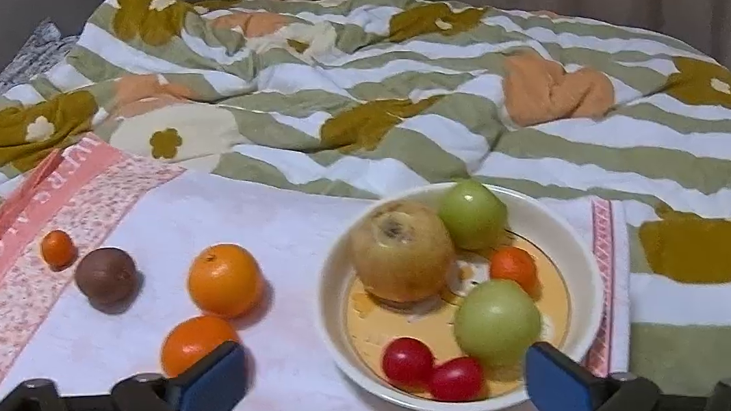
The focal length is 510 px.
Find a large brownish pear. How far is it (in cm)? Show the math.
Pixel: (402, 252)
Opposite edges: (384, 205), (421, 303)
Apparent size = sqrt((421 - 384)**2 + (303 - 205)**2) = 105 px
Physical size ~ 7.3 cm
Distance from the camera = focal length * physical size / apparent size = 510 * 7.3 / 105 = 35.5 cm
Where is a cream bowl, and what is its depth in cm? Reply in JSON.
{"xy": [580, 259], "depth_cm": 35.0}
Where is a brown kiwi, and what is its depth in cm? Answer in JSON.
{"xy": [105, 274], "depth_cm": 38.5}
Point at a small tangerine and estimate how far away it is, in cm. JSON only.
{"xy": [57, 248], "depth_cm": 43.4}
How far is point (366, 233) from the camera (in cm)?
35.0
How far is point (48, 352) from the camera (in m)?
0.369
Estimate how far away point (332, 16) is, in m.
1.229
